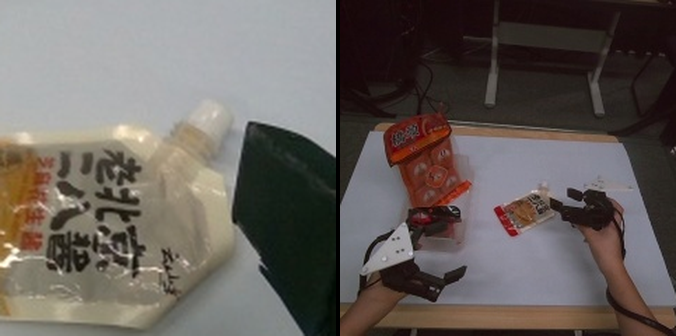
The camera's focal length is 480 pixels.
Camera distance of the pouch near <85, 226>?
=> 0.182 m.
How far is pixel <321, 239> located from the pouch near <85, 226>?
=> 0.121 m.
Pixel <56, 71> — depth?
=> 0.263 m.
